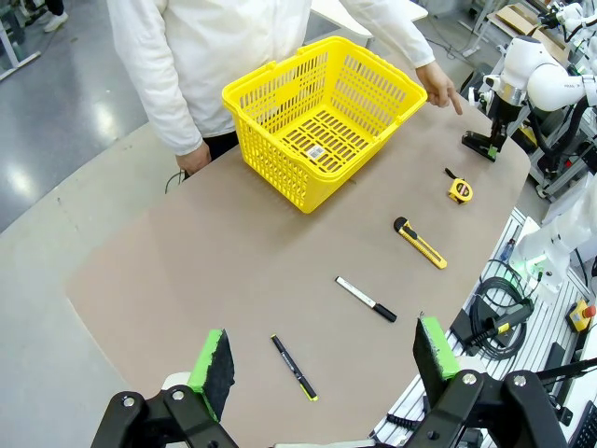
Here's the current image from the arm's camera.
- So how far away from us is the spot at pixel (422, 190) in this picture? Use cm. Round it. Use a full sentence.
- The estimated depth of the spot at pixel (422, 190) from the camera is 75 centimetres.
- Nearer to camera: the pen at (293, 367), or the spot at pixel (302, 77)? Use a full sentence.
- Of the two, the pen at (293, 367) and the spot at pixel (302, 77), the one nearest the camera is the pen at (293, 367).
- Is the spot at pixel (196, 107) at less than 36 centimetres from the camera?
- Nope
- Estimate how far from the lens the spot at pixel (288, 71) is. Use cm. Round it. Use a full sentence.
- Measured from the camera, the spot at pixel (288, 71) is 63 centimetres away.
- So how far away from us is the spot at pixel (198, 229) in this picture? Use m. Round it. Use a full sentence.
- Along the camera's viewing axis, the spot at pixel (198, 229) is 0.63 metres out.
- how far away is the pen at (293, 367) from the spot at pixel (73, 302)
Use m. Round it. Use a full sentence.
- From the spot at pixel (73, 302) to the pen at (293, 367) it is 0.42 metres.
